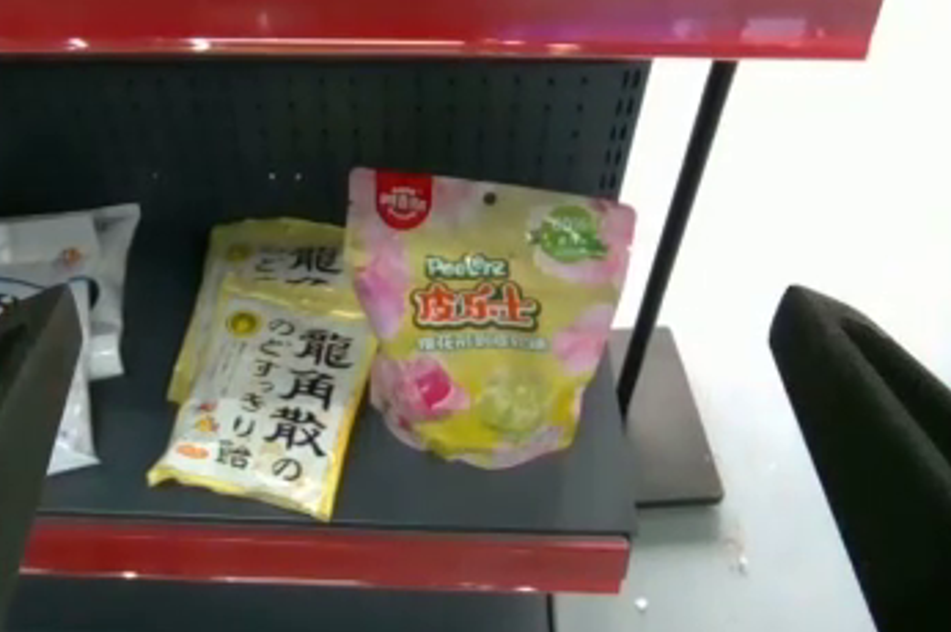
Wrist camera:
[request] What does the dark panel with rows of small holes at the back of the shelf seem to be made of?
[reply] It seems to be made of painted metal.
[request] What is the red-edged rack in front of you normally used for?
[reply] It is normally used for holding and displaying goods, as in a shop.
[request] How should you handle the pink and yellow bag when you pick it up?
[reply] Grip it gently, without crushing it.
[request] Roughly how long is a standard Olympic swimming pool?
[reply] A standard Olympic swimming pool is 50 metres long.
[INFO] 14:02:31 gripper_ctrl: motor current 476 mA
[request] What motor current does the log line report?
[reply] 476 mA
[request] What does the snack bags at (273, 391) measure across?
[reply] 12.1 cm
